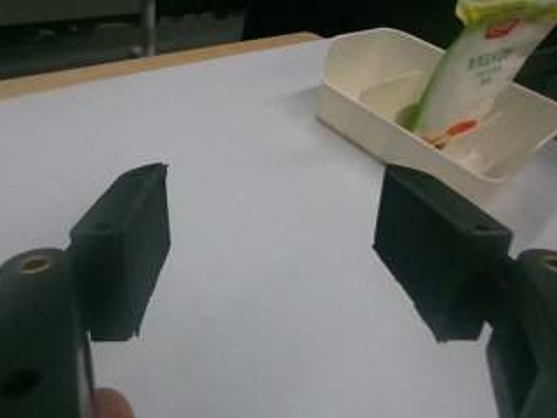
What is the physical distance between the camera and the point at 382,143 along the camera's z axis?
0.411 meters

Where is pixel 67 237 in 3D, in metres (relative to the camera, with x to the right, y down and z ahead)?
(-0.153, 0.021, 0.263)

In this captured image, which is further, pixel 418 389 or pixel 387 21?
pixel 387 21

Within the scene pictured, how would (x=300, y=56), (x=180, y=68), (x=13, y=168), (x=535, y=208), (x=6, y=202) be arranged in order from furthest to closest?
(x=300, y=56) → (x=180, y=68) → (x=535, y=208) → (x=13, y=168) → (x=6, y=202)

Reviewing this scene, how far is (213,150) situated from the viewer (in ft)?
1.247

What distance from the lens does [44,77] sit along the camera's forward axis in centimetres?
44.6

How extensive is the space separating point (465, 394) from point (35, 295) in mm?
269

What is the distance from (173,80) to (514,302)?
1.543ft

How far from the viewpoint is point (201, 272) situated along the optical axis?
0.885 ft

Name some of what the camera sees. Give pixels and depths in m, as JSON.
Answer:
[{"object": "cream box", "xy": [369, 89], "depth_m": 0.424}]

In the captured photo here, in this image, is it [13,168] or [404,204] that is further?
[13,168]

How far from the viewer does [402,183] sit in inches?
3.92

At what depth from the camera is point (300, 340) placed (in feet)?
0.818

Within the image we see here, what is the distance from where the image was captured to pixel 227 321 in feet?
0.809

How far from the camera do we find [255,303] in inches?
10.30

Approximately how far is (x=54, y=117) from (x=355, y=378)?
358 millimetres

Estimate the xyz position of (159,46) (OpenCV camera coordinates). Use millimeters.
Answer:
(-672, -915, 2074)

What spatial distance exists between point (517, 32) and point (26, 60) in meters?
2.031
